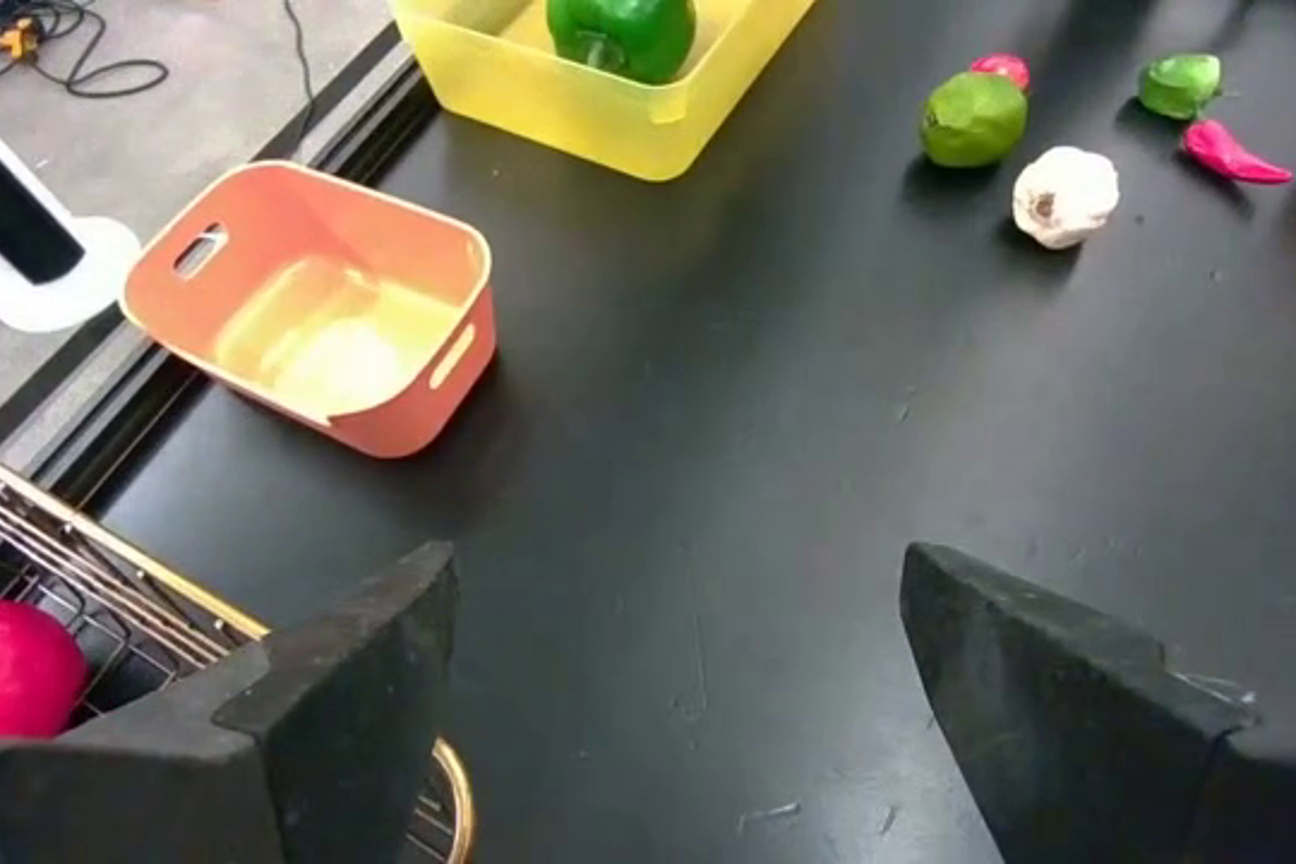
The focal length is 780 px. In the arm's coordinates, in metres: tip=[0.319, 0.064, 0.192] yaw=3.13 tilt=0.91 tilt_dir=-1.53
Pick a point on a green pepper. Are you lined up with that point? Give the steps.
Green pepper: at (625, 37)
Going straight down, the gripper lands at: (679, 784)
Error right in the image ≈ -0.014 m
Error up in the image ≈ 0.357 m
Image right, in the arm's axes = (cos(yaw), sin(yaw)) = (cos(3.13), sin(3.13)) = (-1.000, 0.012)
Image up, in the arm's axes = (-sin(yaw), cos(yaw)) = (-0.012, -1.000)
Move = error right × image right + error up × image up = -0.014 × (-1.000, 0.012) + 0.357 × (-0.012, -1.000) = (0.010, -0.357) m
Target = tip + move = (0.319, 0.064) + (0.010, -0.357) = (0.329, -0.293) m
Length of the move = √(0.010² + (-0.357)²) = 0.357 m
Lined up (within 0.02 m)? 0.357 ≥ 0.02, so no
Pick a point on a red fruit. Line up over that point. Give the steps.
Red fruit: at (1004, 63)
Going straight down, the gripper lands at: (679, 784)
Error right in the image ≈ 0.184 m
Error up in the image ≈ 0.339 m
Image right, in the arm's axes = (cos(yaw), sin(yaw)) = (cos(3.13), sin(3.13)) = (-1.000, 0.012)
Image up, in the arm's axes = (-sin(yaw), cos(yaw)) = (-0.012, -1.000)
Move = error right × image right + error up × image up = 0.184 × (-1.000, 0.012) + 0.339 × (-0.012, -1.000) = (-0.188, -0.337) m
Target = tip + move = (0.319, 0.064) + (-0.188, -0.337) = (0.131, -0.273) m
Length of the move = √((-0.188)² + (-0.337)²) = 0.386 m
Already lined up (within 0.02 m)? 0.386 ≥ 0.02, so no
